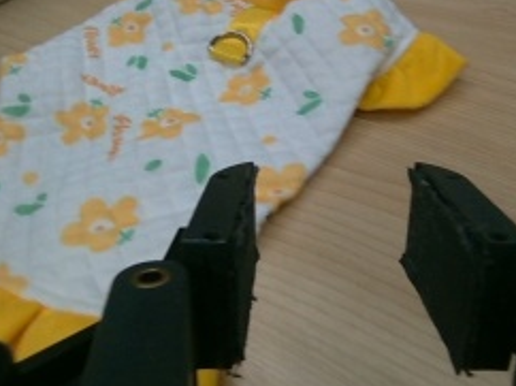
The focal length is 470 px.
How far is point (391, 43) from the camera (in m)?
0.23
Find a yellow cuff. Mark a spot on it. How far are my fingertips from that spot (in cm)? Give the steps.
Where the fingertips would meet: pixel (330, 197), depth ≈ 11.2 cm
Yellow cuff: pixel (425, 71), depth ≈ 22.8 cm
Ahead = object depth − fingertip depth = 22.8 − 11.2 = 11.6 cm
Right of the fingertips ≈ 5.6 cm
Down from the fingertips ≈ -5.5 cm
Distance = √(ahead² + right² + down²) = √(11.6² + 5.6² + (-5.5)²) = 14.0 cm
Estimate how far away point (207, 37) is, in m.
0.26
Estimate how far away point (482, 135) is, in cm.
21.2
